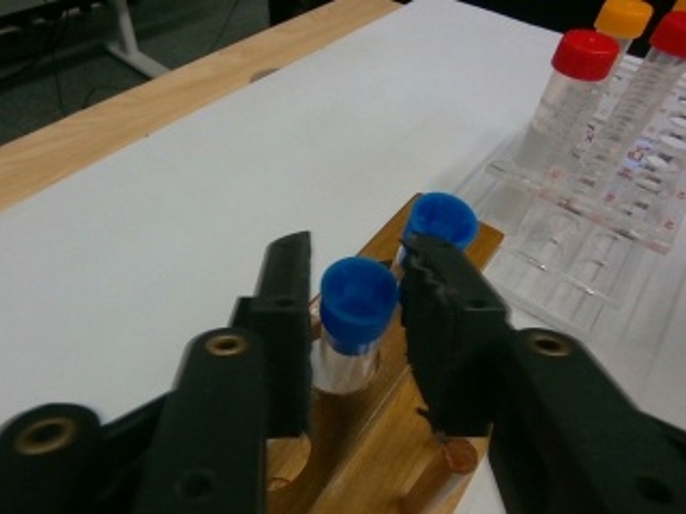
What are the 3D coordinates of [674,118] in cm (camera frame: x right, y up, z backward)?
(18.0, 7.5, -26.3)

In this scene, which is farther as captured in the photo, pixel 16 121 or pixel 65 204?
pixel 16 121

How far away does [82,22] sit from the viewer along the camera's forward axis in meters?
1.84

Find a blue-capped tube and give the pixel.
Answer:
[356, 311]

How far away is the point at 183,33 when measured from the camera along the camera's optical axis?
6.038 ft

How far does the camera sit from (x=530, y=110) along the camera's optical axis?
391mm

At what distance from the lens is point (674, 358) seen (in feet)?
0.78

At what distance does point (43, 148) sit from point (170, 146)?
10.9 centimetres

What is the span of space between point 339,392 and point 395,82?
350 millimetres

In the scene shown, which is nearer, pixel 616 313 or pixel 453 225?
pixel 453 225

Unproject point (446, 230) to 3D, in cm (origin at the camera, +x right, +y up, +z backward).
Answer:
(2.3, 0.6, -10.4)

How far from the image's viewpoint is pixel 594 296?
0.26 metres

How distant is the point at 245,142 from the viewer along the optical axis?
13.03 inches

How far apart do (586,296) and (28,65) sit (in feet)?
6.38

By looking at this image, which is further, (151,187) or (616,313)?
(151,187)

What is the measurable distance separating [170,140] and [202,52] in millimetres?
1628

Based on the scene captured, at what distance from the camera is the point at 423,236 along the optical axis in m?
0.10

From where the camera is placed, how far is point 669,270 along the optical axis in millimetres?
279
